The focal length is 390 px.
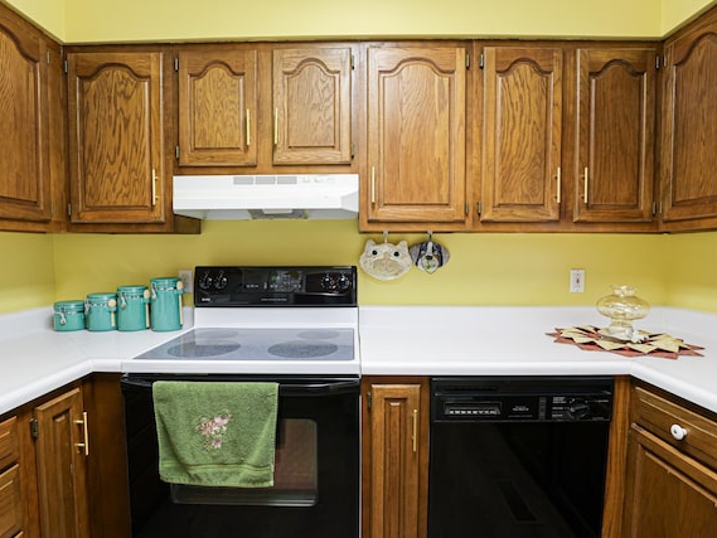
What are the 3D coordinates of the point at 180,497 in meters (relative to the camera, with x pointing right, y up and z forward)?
(-0.59, -0.75, 1.28)

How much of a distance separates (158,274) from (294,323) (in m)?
0.73

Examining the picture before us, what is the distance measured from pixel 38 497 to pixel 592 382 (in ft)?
5.67

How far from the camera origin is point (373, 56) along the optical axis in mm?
1552

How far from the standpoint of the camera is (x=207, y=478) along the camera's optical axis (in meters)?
1.23

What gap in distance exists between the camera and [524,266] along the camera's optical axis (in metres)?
1.91

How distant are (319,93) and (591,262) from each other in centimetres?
147

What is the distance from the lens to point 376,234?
74.3 inches

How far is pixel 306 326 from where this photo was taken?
1.82m

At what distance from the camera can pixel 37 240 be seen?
1807mm

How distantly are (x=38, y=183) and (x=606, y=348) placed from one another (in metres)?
2.19

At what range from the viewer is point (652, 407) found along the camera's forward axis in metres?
1.23

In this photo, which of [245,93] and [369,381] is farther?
[245,93]

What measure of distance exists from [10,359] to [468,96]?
6.21 feet

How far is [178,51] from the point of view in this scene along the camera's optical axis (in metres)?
1.57

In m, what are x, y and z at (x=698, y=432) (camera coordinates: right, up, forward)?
(0.90, -0.44, 1.07)

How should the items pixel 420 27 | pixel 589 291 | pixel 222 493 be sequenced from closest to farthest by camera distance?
pixel 222 493 < pixel 420 27 < pixel 589 291

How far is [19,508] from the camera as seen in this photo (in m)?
1.06

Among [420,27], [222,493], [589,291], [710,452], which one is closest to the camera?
[710,452]

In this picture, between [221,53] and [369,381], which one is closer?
[369,381]

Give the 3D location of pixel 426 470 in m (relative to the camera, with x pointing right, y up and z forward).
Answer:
(0.22, -0.67, 1.31)

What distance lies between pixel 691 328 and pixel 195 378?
202 cm
